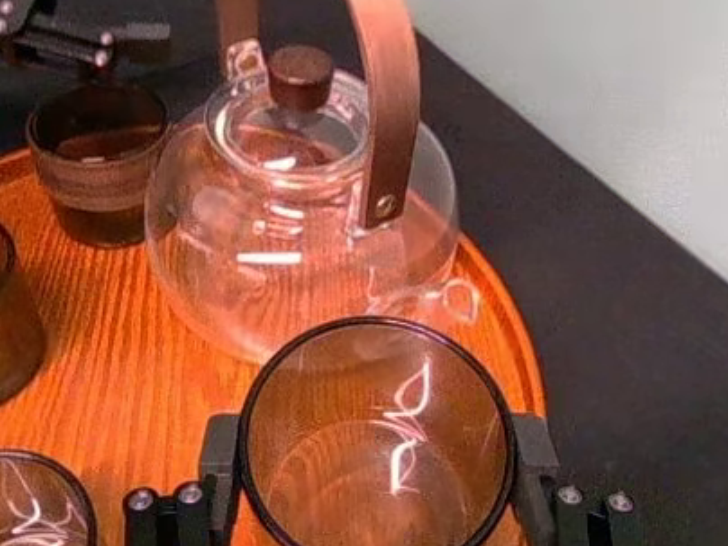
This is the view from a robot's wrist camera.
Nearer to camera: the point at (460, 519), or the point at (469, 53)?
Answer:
the point at (460, 519)
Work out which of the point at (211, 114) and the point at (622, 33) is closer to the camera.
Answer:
the point at (211, 114)
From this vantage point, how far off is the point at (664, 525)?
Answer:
29.0 cm
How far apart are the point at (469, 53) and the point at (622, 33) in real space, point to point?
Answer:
14.5 cm
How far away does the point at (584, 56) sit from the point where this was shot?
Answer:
41.3 cm
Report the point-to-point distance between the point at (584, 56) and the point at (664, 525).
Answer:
26.0 cm
